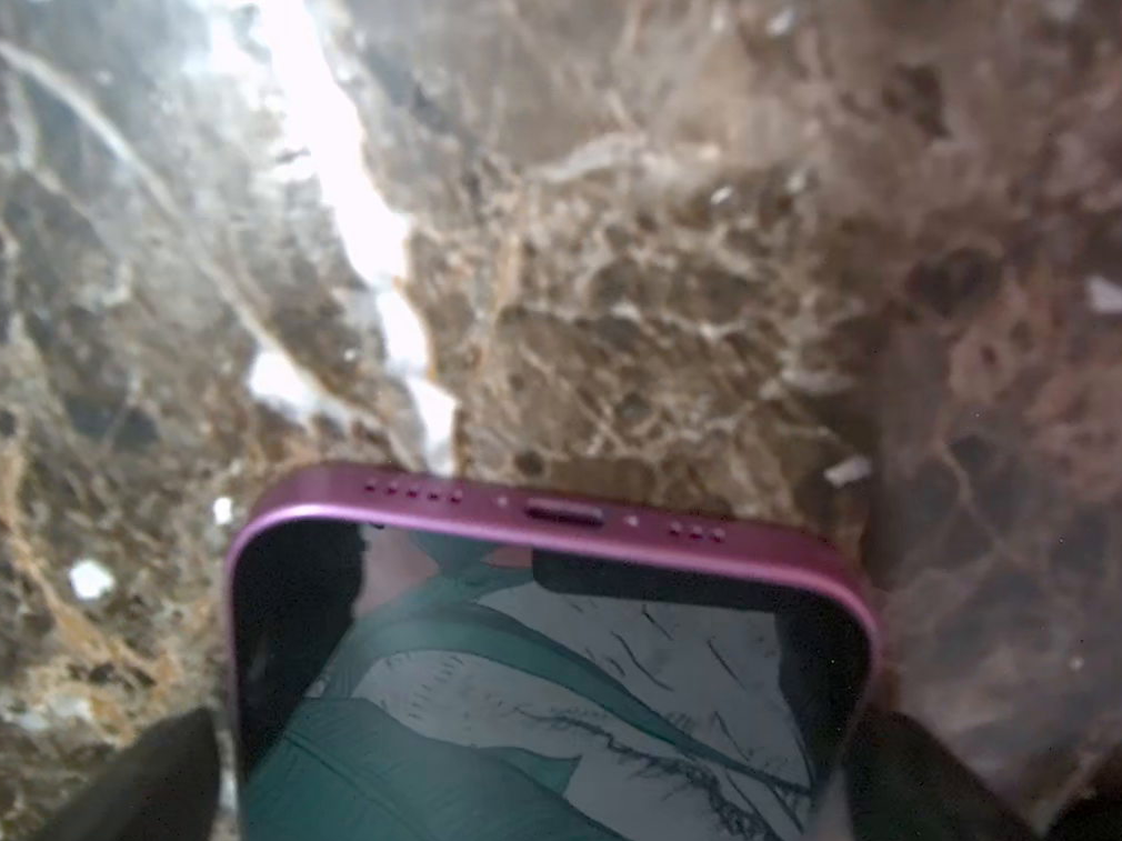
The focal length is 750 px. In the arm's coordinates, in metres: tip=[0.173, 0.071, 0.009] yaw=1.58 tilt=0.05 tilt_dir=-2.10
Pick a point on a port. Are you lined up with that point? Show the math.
Port: at (557, 510)
Where the gripper would land: (528, 756)
Gap right in the image ≈ 0.002 m
Gap up in the image ≈ 0.036 m
Image right, in the arm's axes = (cos(yaw), sin(yaw)) = (cos(1.58), sin(1.58)) = (-0.009, 1.000)
Image up, in the arm's axes = (-sin(yaw), cos(yaw)) = (-1.000, -0.009)
Move = gap right × image right + gap up × image up = 0.002 × (-0.009, 1.000) + 0.036 × (-1.000, -0.009) = (-0.036, 0.002) m
New position = tip + move = (0.173, 0.071) + (-0.036, 0.002) = (0.137, 0.073) m
Length of the move = √((-0.036)² + 0.002²) = 0.036 m
Lined up (within 0.02 m)? 0.036 ≥ 0.02, so no
